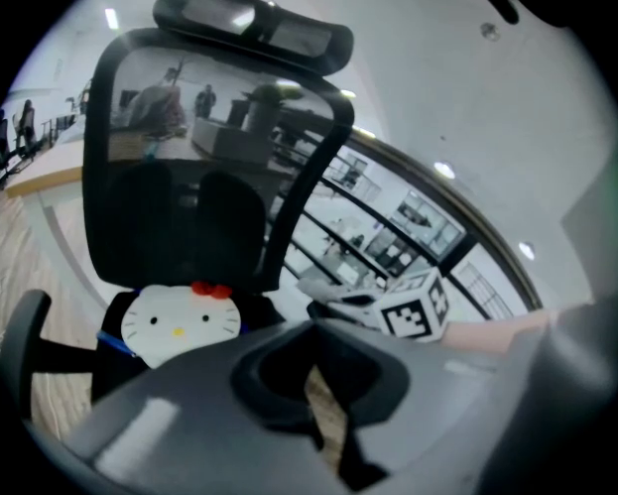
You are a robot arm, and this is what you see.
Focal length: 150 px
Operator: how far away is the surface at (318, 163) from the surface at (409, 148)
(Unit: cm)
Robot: Somewhere around 471.7 centimetres.
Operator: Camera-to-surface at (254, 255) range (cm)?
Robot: Looks like 31.7 centimetres.
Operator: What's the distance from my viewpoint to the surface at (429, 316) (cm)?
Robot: That's 12.5 centimetres.
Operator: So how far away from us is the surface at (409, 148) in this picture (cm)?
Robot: I'd say 315.6 centimetres.
